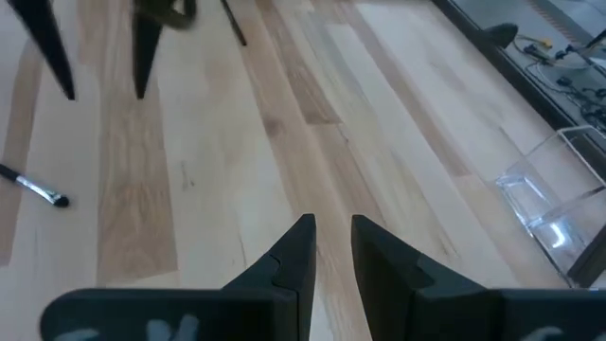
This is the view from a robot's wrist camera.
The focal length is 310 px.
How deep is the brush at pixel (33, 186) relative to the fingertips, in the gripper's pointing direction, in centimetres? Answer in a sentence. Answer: The brush at pixel (33, 186) is 9.0 cm ahead.
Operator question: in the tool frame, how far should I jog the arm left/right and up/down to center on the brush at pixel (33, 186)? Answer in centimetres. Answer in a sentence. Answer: Move 19.0 cm to the left and 2.4 cm down.
